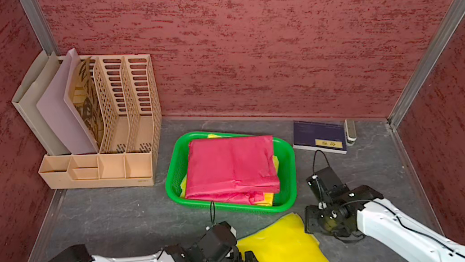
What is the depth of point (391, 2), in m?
0.920
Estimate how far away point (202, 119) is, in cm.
125.5
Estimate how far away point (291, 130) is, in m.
1.191
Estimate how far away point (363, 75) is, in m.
1.124
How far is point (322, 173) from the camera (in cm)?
70.3
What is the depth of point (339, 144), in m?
1.148
